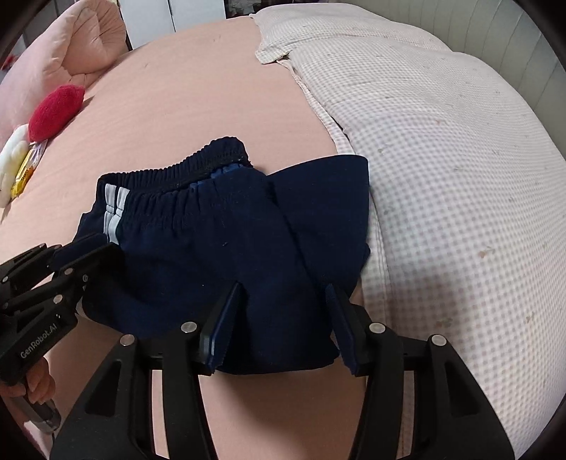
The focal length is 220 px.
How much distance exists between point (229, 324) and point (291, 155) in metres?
0.152

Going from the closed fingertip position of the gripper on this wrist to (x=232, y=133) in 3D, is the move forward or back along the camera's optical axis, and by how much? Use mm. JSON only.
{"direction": "forward", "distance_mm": 79}

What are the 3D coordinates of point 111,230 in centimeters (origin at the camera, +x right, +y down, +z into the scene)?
(-13.3, -0.3, 13.2)

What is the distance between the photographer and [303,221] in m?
0.130

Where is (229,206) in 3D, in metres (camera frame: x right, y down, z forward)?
(-0.033, -0.018, 0.133)

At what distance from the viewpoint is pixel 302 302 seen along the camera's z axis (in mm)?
110

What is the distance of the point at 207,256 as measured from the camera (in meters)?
0.127

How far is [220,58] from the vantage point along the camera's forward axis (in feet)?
0.973

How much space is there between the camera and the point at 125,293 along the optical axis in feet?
0.393

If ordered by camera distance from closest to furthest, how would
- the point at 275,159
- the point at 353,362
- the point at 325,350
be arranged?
the point at 353,362, the point at 325,350, the point at 275,159

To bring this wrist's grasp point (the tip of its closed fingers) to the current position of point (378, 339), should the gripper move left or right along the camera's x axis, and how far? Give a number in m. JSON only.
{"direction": "right", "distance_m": 0.034}

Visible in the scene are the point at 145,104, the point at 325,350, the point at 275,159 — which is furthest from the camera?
the point at 145,104

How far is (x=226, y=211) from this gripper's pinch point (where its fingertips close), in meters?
0.062

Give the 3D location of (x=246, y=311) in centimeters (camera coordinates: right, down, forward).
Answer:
(-1.9, 4.1, 11.0)

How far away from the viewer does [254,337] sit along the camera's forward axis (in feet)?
0.346

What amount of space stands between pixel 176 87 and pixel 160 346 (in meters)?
0.364

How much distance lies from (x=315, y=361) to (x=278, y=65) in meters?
0.364

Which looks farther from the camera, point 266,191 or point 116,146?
point 116,146

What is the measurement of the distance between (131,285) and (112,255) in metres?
0.025

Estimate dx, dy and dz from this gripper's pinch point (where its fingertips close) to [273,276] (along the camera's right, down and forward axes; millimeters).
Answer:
(-5, -14, -15)

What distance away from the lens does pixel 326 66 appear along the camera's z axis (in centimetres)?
19.6

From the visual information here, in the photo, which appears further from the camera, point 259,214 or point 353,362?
point 259,214

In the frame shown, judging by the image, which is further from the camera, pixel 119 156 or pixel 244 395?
pixel 119 156

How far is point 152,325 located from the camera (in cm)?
11.6

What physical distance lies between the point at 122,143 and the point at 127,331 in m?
0.244

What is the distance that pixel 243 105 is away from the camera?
22.3 centimetres

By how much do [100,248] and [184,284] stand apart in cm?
6.5
